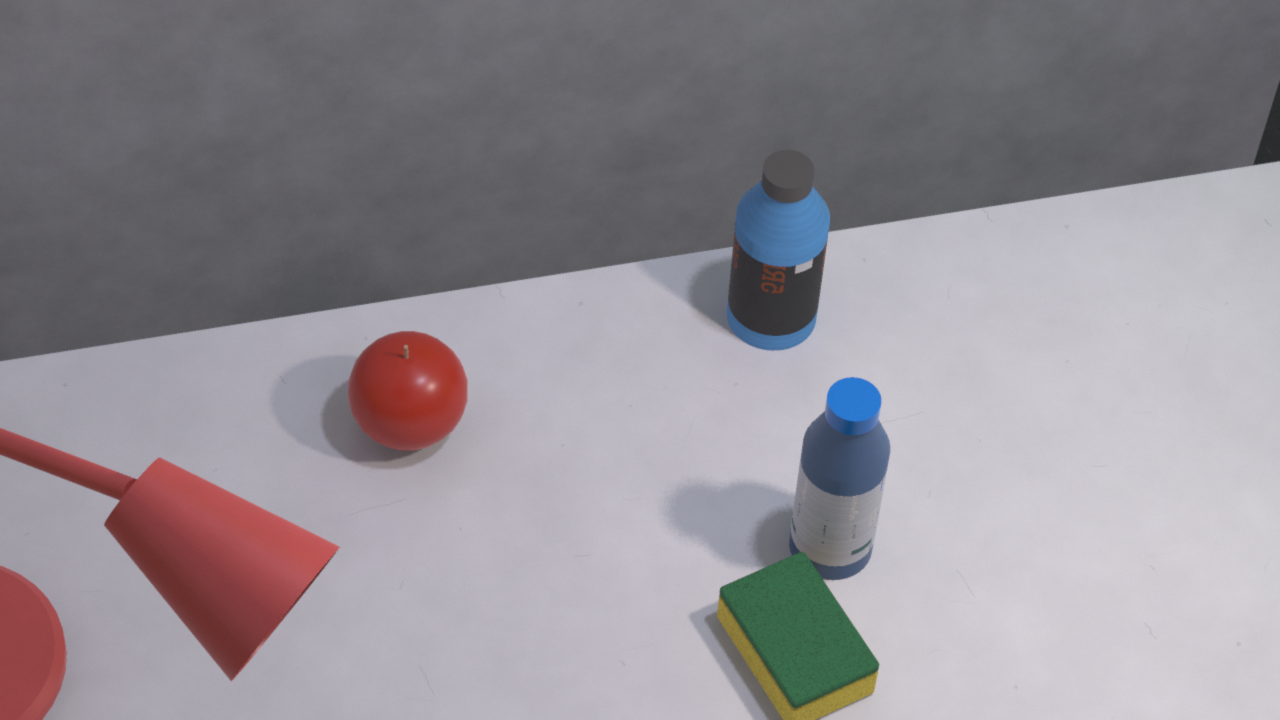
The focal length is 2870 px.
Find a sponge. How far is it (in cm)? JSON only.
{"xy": [797, 639], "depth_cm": 160.7}
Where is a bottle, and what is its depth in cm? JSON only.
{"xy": [778, 255], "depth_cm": 169.4}
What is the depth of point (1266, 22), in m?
2.33
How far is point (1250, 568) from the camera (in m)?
1.68
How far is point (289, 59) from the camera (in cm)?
210.3
